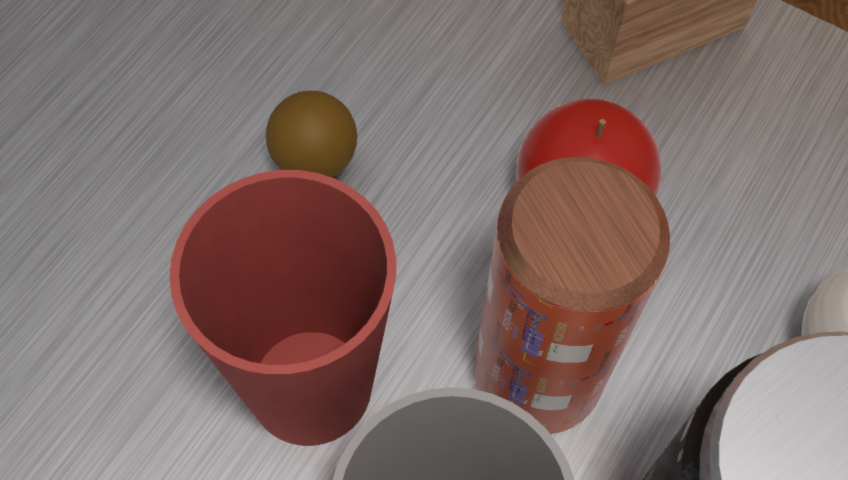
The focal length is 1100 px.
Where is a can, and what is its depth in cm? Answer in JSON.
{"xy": [567, 286], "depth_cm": 32.6}
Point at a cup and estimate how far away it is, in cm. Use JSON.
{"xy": [289, 298], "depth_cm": 43.2}
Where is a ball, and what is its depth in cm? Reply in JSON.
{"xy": [311, 133], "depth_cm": 46.2}
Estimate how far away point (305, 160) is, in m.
0.47
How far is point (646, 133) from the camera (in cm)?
45.2
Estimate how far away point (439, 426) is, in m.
0.38
